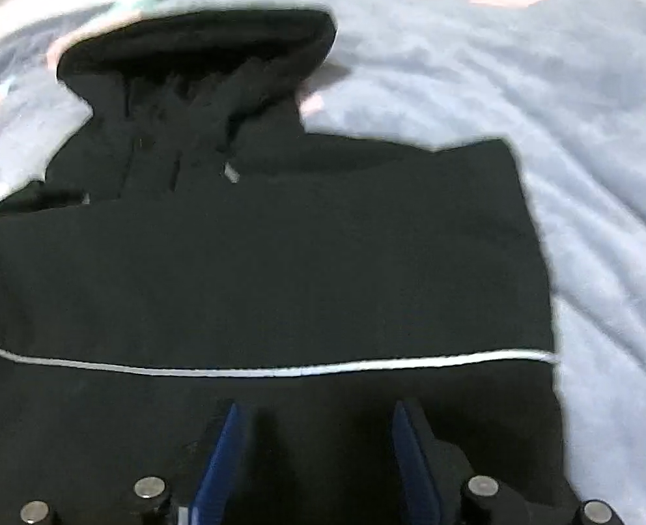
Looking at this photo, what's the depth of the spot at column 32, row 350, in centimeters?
I'd say 16.8cm.
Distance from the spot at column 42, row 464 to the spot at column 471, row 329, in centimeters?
approx 19.8cm
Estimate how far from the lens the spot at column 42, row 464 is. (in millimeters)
Close to 126mm.
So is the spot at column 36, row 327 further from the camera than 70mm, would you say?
yes
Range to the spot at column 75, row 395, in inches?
5.9in or so.
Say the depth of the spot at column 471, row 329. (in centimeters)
The depth is 15.8cm.
